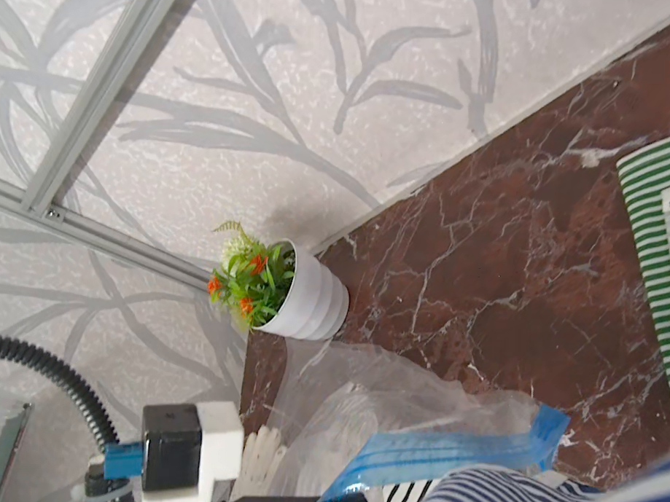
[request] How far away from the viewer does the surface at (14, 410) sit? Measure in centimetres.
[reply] Estimated at 64.6 centimetres.
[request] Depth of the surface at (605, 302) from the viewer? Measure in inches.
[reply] 17.3 inches from the camera.
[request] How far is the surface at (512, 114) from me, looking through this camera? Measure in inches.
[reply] Close to 25.6 inches.
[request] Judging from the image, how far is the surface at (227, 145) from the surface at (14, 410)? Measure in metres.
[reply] 0.429 metres or so.
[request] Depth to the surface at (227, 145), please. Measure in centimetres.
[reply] Depth: 74.2 centimetres.
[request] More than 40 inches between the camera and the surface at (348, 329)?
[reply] No
